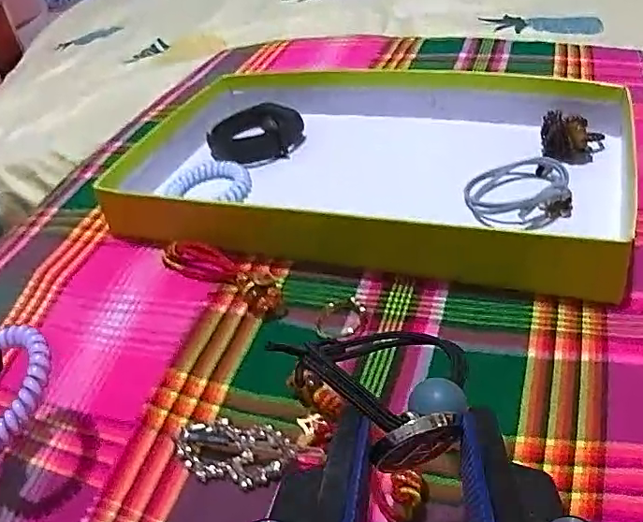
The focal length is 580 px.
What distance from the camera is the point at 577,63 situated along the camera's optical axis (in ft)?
1.29

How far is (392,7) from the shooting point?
81.3cm

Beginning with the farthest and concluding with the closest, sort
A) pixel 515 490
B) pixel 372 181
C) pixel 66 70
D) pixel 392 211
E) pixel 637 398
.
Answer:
pixel 66 70 → pixel 372 181 → pixel 392 211 → pixel 637 398 → pixel 515 490

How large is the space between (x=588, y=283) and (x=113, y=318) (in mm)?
219

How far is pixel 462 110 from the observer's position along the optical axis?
1.135 feet

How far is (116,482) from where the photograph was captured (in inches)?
7.89

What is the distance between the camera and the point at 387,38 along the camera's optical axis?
1.610ft

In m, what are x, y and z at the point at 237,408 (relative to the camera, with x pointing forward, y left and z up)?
(0.217, 0.034, -0.056)

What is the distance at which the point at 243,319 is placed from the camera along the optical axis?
25.5cm

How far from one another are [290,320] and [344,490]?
159 millimetres

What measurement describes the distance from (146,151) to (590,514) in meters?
0.31

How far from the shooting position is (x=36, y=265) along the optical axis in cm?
32.3

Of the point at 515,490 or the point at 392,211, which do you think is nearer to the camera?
the point at 515,490

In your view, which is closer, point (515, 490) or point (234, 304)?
point (515, 490)

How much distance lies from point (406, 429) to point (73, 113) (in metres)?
0.71

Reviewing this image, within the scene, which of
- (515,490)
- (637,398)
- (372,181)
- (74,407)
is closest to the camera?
(515,490)

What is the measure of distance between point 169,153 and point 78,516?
9.56 inches

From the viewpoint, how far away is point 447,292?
24.1 cm

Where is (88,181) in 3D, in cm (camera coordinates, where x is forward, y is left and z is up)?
(39.2, 17.0, 5.7)

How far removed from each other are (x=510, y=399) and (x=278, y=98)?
0.921 ft

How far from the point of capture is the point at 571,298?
0.731ft

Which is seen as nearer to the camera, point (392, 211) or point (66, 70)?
point (392, 211)

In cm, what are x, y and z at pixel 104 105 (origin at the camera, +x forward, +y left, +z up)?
(69.6, 28.7, 20.0)
